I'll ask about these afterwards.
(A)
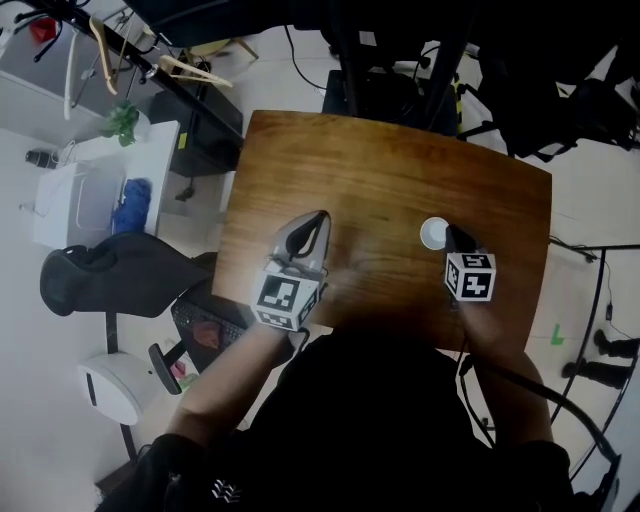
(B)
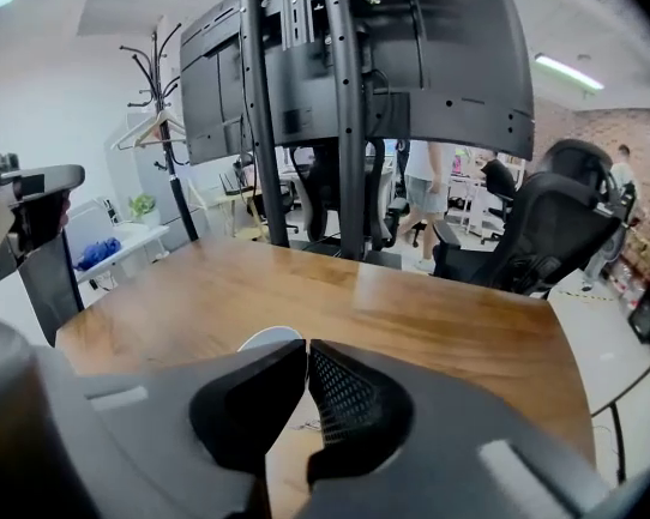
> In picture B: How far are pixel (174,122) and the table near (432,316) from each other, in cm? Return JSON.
{"estimate_cm": 113.1}
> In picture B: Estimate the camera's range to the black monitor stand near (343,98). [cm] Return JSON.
{"estimate_cm": 25.8}
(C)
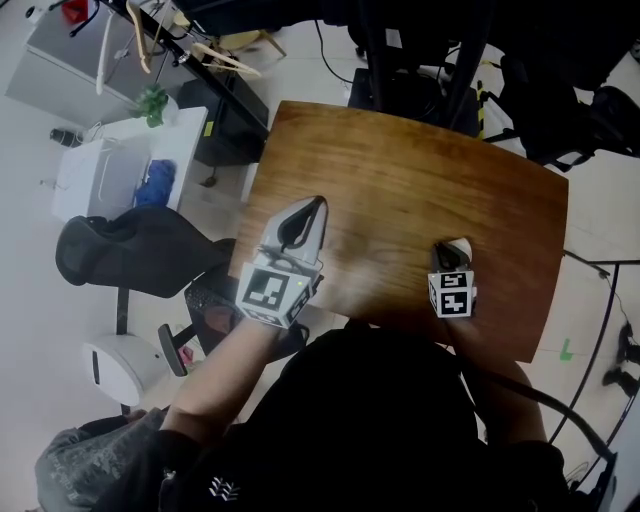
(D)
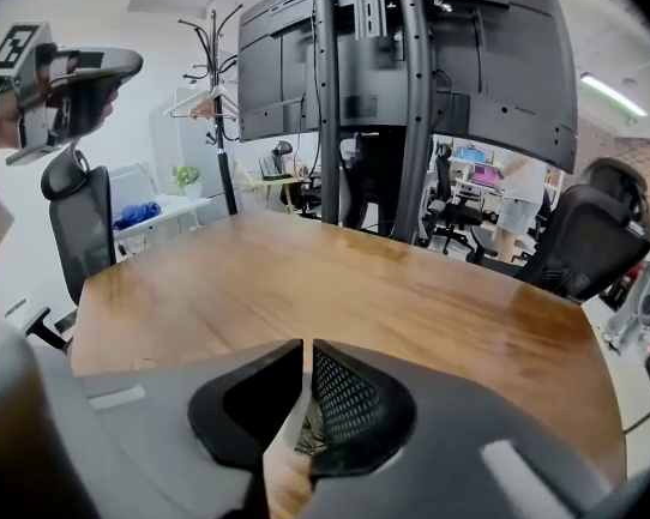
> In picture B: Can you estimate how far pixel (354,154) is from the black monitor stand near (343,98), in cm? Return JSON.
{"estimate_cm": 10.6}
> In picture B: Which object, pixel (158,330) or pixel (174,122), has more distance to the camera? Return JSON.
{"estimate": "pixel (174,122)"}
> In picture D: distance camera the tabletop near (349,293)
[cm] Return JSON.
{"estimate_cm": 25.6}
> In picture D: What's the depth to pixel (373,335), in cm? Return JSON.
{"estimate_cm": 19.4}
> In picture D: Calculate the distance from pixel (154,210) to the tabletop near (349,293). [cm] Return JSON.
{"estimate_cm": 84.6}
